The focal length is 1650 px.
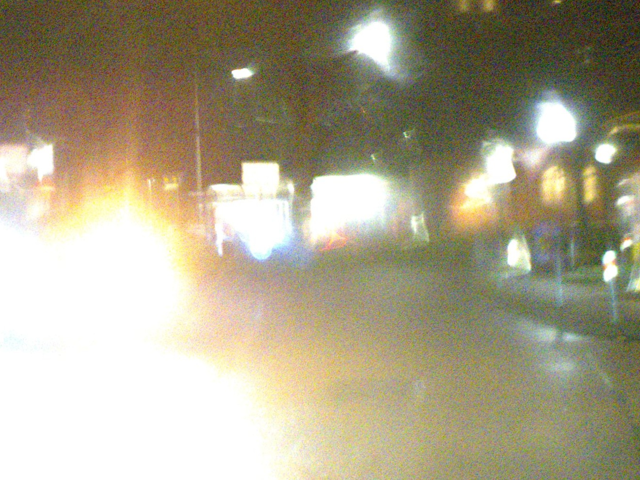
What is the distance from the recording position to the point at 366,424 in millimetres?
11318

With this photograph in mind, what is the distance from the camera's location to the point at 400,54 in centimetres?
4578

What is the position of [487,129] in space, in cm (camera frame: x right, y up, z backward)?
(381, 249, -3771)

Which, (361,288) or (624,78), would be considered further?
(361,288)

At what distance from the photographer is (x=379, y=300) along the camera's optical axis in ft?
153

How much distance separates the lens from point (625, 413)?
1201cm

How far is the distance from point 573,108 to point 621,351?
20778mm

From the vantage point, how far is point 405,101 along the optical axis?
49.6 metres

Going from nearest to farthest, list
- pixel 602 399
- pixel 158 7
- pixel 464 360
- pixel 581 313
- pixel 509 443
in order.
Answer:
pixel 509 443
pixel 602 399
pixel 464 360
pixel 581 313
pixel 158 7

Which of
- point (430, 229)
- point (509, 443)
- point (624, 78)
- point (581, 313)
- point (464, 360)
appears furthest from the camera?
point (430, 229)

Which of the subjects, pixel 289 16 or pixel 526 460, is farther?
pixel 289 16

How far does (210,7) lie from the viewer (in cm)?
5022

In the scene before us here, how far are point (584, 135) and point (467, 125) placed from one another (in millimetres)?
2636

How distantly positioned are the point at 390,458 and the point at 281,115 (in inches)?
1459

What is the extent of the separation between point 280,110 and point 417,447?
121 feet

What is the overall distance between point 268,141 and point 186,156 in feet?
7.69

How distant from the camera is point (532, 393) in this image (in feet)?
42.5

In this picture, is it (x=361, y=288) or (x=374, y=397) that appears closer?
(x=374, y=397)

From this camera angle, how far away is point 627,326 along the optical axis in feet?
66.1

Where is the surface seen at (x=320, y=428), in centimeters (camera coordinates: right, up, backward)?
(0, -128, -1126)

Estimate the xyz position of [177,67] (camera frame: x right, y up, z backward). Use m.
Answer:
(-4.21, 5.05, -48.67)

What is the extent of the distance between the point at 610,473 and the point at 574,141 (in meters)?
28.5

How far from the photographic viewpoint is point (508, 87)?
37.5 m
